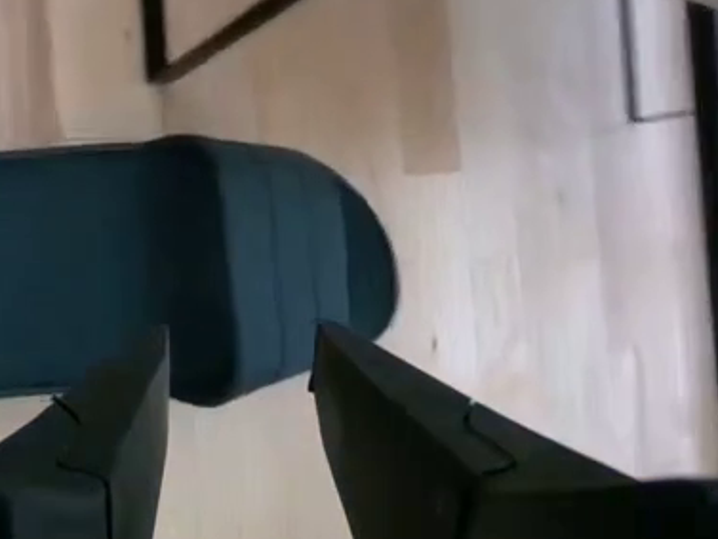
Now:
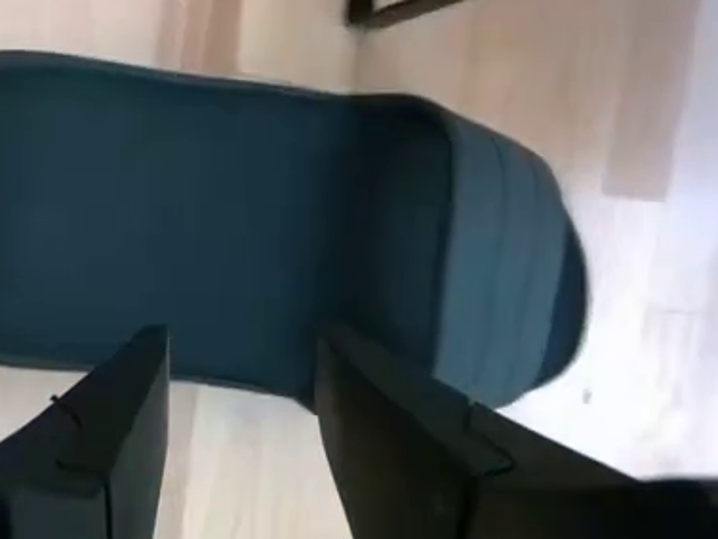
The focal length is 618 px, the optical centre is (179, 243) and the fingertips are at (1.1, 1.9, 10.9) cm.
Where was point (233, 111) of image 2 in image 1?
[52, 174]
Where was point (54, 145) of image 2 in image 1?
out of view
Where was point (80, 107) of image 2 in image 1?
out of view
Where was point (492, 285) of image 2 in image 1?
[276, 265]
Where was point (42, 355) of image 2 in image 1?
out of view
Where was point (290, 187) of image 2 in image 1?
[112, 223]
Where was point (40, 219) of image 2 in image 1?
out of view
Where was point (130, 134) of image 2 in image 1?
out of view
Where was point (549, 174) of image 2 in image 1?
[324, 169]
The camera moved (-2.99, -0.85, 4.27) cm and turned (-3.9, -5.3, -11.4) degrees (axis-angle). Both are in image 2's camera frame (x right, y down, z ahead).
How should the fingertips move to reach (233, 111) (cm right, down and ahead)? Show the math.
Match in image 1: (52, 174)
Lens distortion: small
Corrected for the turn = (52, 174) rotated by (3.9, 5.3, 11.4) degrees = (129, 114)
Disparity in x = 129 - 233 = -104 px
Pixels from centre = 129 - 179 = -50 px
Depth = (focal length * move right - pixels from centre * move ahead) / disparity = (618 * (-2.99) - (-50) * 4.27) / (-104) = (-1847.82 - (-213.5)) / (-104) = -1634.32 / (-104) = 15.7 cm
Right of the camera = (x - centre x) * depth / focal length = (233 - 179) * 15.7 / 618 = 1.4 cm
Down from the camera = (y - centre y) * depth / focal length = (111 - 243) * 15.7 / 618 = -3.4 cm
From the fingertips = (right, down, depth) - fingertips = (1.4, -3.4, 15.7) - (1.1, 1.9, 10.9) = (0.3, -5.3, 4.8) cm
Would closing now pinch that exact spot? no
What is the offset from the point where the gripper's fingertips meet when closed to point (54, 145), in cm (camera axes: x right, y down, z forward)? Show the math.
Match in image 1: out of view, so can't triangulate
Depth by eye ~ 14.2 cm
Right of the camera = (x - centre x) * depth / focal length = (54 - 179) * 14.2 / 618 = -2.9 cm
Down from the camera = (y - centre y) * depth / focal length = (145 - 243) * 14.2 / 618 = -2.3 cm
From the fingertips = (right, down, depth) - fingertips = (-2.9, -2.3, 14.2) - (1.1, 1.9, 10.9) = (-4.0, -4.2, 3.3) cm
Would closing now pinch that exact spot? no
